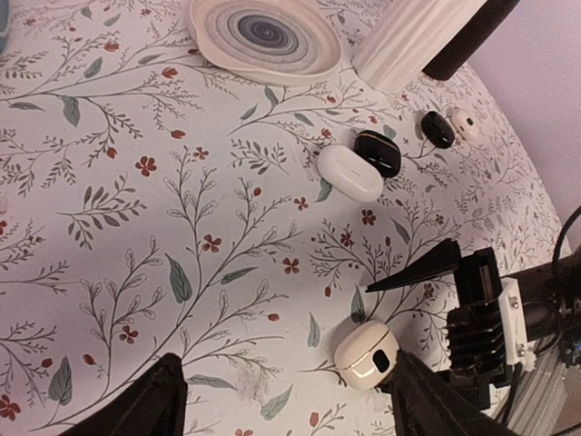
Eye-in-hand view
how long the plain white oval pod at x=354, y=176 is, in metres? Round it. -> Maybe 0.07 m.
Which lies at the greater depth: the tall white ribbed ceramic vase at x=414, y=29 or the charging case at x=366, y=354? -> The tall white ribbed ceramic vase is further away.
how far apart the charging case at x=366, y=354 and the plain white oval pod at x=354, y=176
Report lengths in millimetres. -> Approximately 146 mm.
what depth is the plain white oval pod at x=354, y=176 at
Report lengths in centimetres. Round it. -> It's about 26 cm away.
